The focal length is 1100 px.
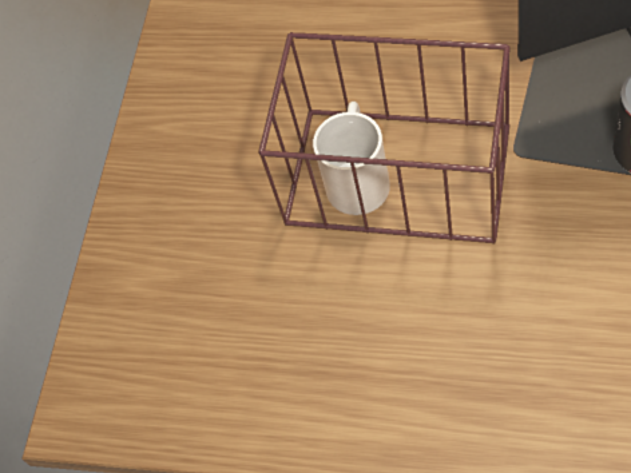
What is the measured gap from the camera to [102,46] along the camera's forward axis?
238.6cm

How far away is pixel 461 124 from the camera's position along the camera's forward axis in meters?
1.27

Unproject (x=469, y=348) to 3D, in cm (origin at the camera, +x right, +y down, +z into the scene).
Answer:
(16.0, 11.6, 113.1)

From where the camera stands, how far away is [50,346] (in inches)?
80.52

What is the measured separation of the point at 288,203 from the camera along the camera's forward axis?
1.24m

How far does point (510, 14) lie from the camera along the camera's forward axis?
4.382ft

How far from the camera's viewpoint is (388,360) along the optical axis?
113.8cm

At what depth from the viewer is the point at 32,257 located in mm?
2147

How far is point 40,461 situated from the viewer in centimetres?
114.9

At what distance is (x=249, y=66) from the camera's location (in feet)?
4.45
